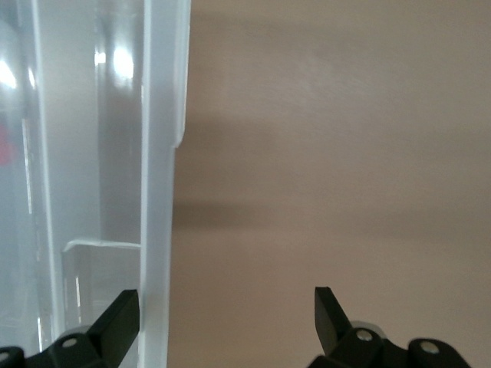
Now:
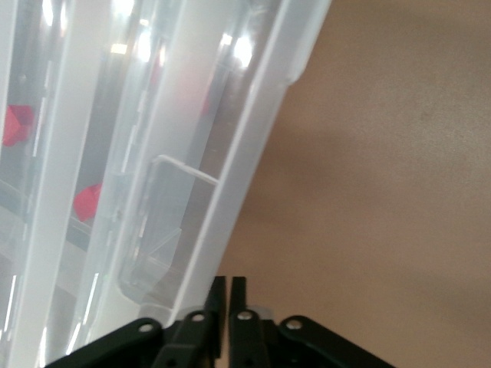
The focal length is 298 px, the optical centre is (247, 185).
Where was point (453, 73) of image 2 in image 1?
[233, 67]
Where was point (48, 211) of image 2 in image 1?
out of view
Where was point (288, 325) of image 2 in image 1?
on the gripper
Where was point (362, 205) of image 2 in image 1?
[203, 198]
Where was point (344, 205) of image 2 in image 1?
[188, 204]
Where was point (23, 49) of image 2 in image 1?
out of view
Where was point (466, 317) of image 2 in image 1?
[313, 262]
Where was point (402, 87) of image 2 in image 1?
[197, 88]
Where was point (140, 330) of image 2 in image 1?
on the gripper
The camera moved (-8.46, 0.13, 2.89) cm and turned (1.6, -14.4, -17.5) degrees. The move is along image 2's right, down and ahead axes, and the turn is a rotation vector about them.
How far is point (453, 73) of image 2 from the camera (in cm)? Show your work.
In image 1: (233, 67)
Lens distortion: small
Without the rotation = (233, 67) rotated by (-1.6, 14.4, 17.5) degrees = (344, 85)
Parallax in x = 344 - 453 = -109 px
Pixels from centre = 344 - 247 = 97 px
Depth = (focal length × move right - pixels from centre × move ahead) / parallax = (298 × (-8.46) - 97 × 2.89) / (-109) = (-2521.08 - 280.33) / (-109) = -2801.41 / (-109) = 25.7 cm
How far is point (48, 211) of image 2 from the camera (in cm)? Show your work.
In image 1: out of view, so can't triangulate
Depth by eye ≈ 20.3 cm
